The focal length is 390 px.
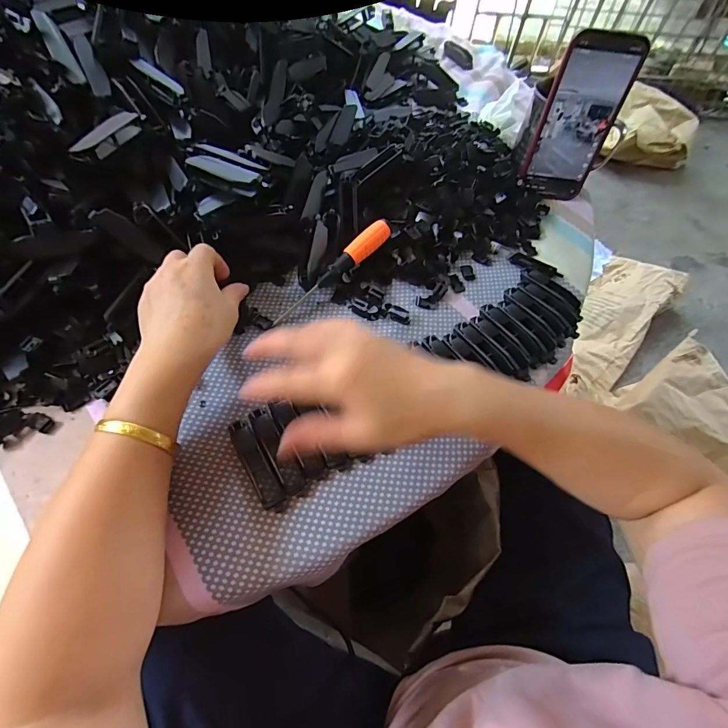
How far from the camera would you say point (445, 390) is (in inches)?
9.60

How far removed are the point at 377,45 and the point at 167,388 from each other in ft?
1.872

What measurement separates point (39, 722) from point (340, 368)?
0.226 m

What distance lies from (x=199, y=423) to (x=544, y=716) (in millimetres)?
320

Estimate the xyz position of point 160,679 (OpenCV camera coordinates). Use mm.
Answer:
(-146, 226, 279)

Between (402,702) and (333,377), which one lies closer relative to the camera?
(333,377)

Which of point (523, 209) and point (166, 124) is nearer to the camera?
point (166, 124)

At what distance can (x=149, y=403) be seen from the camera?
252mm

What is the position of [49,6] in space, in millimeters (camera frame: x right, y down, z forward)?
(-298, -339, 368)

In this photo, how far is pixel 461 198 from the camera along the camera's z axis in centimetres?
42.8

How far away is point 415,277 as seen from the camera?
0.406m

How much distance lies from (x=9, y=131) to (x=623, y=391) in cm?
151.3

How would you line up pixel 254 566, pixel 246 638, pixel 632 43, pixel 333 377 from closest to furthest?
1. pixel 333 377
2. pixel 254 566
3. pixel 246 638
4. pixel 632 43

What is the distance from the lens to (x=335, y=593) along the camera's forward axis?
72.5 centimetres

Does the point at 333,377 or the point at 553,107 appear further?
the point at 553,107

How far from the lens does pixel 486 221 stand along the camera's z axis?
42.8 centimetres

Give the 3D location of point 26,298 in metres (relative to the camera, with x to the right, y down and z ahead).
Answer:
(-0.278, -0.054, 0.321)

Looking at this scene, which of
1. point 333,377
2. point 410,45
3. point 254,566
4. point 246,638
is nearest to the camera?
point 333,377

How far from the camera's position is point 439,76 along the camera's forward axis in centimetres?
61.6

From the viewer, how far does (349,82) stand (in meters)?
0.538

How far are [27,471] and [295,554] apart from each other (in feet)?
0.700

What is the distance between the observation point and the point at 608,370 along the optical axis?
1.297 metres

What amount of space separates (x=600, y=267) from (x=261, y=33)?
1.500 m
